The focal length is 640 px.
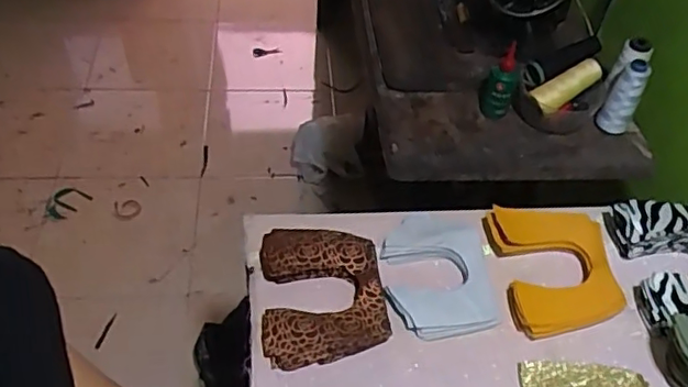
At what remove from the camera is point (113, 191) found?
1.870 metres

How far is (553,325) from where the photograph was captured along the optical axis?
0.702m

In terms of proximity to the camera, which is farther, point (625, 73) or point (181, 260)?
point (181, 260)

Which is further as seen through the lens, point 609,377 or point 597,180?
point 597,180

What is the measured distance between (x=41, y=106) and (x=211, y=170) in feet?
2.206

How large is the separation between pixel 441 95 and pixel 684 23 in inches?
14.37

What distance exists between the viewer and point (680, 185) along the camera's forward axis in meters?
0.888

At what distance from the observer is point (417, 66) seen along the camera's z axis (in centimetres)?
101.4

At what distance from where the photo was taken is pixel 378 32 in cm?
104.1

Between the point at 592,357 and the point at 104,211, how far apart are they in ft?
4.794

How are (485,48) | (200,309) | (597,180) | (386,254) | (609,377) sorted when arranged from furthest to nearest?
(200,309) → (485,48) → (597,180) → (386,254) → (609,377)

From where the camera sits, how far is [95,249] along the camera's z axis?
5.552ft

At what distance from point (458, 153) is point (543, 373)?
0.363 m

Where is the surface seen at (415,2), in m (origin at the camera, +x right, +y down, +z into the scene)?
(0.128, -0.338, 1.137)

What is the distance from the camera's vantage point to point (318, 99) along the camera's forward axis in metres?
2.207

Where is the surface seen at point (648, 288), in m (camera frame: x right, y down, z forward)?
(0.342, 0.107, 0.719)

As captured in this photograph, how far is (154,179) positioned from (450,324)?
1382 millimetres

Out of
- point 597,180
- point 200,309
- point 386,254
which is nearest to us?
point 386,254

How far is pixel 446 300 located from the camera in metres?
0.720

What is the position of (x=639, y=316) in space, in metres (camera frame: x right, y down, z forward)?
(0.334, 0.139, 0.724)

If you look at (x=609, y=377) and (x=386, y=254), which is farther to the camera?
(x=386, y=254)

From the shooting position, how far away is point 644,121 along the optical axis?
3.175ft

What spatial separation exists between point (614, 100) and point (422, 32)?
0.324 metres
